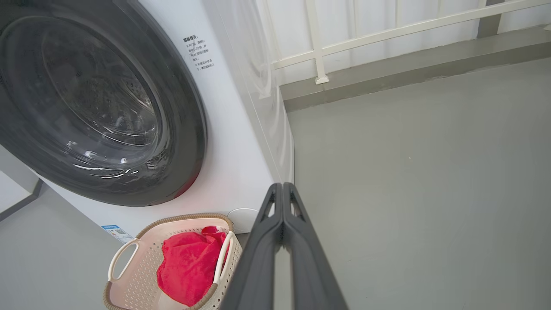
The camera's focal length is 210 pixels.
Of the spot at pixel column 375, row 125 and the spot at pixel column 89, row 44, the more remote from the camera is the spot at pixel column 375, row 125.
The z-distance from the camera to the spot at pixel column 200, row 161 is sixteen inches.
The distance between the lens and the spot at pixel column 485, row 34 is thirty-nine inches.
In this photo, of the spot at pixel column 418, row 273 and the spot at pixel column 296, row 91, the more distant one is the spot at pixel column 296, row 91.
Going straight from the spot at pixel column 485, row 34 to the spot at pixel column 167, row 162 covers sixty inches.
